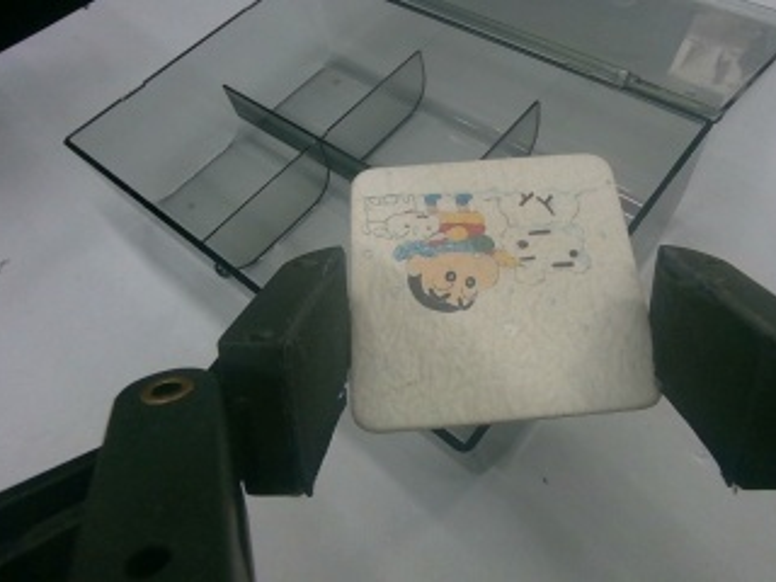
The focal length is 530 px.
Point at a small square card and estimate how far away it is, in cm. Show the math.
Pixel: (500, 318)
Edges: (486, 163), (505, 419)
Apparent size = √((505 − 486)² + (419 − 163)²) = 257 px
Physical size ≈ 5.0 cm
Distance = focal length × physical size / apparent size = 530 × 5.0 / 257 = 10.3 cm
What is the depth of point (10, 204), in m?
0.234
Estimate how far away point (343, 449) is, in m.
0.165
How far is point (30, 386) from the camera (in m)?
0.187
